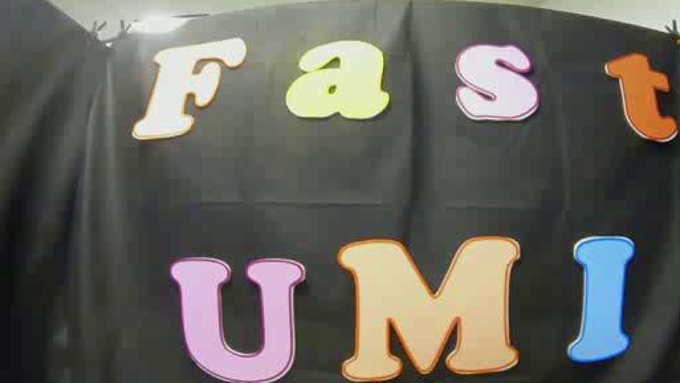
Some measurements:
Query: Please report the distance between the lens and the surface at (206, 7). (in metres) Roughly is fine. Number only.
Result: 1.81
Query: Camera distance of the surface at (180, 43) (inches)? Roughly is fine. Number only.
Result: 41
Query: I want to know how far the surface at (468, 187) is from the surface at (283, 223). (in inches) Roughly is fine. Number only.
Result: 14
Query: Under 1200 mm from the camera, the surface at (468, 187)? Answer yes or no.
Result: yes
